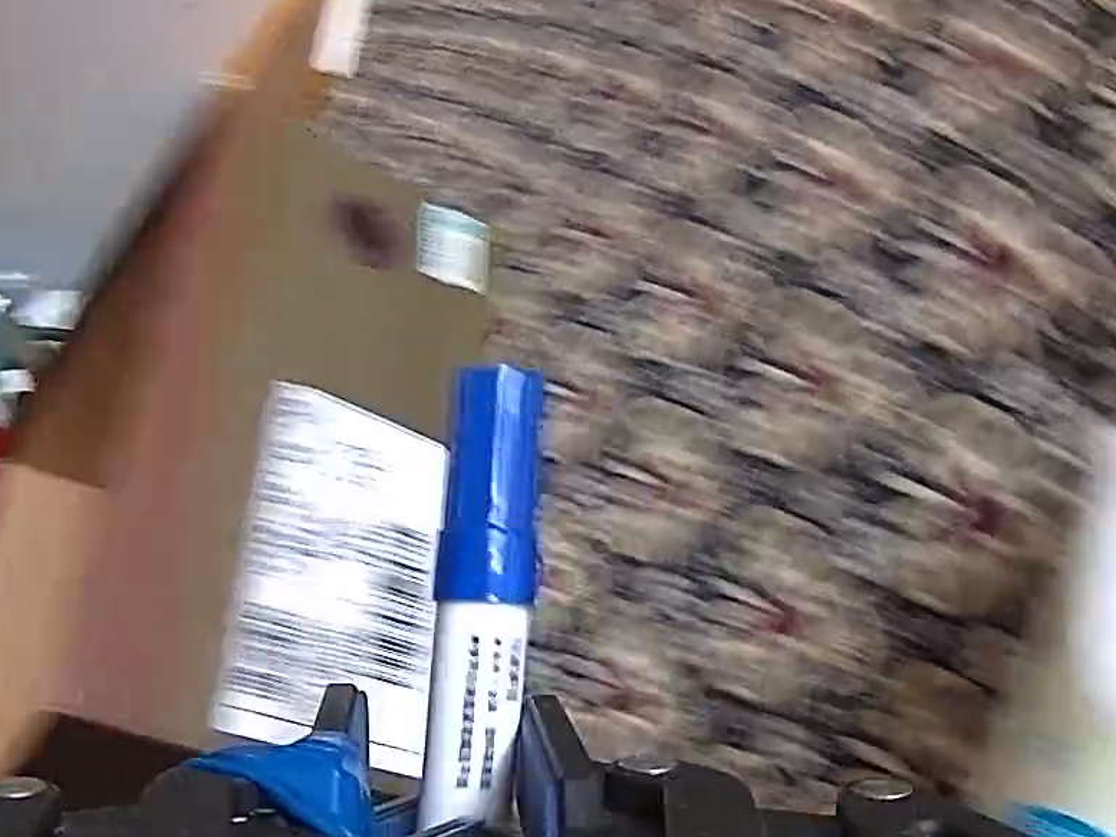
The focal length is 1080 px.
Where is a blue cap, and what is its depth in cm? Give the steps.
Position in the image: (487, 557)
Endpoints: (448, 481), (538, 486)
Apparent size = sqrt((538 - 448)**2 + (486 - 481)**2) = 90 px
True size ~ 1.2 cm
Distance = focal length * true size / apparent size = 1080 * 1.2 / 90 = 14.4 cm
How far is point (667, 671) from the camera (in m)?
0.237
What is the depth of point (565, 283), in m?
0.325
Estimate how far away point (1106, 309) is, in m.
0.165
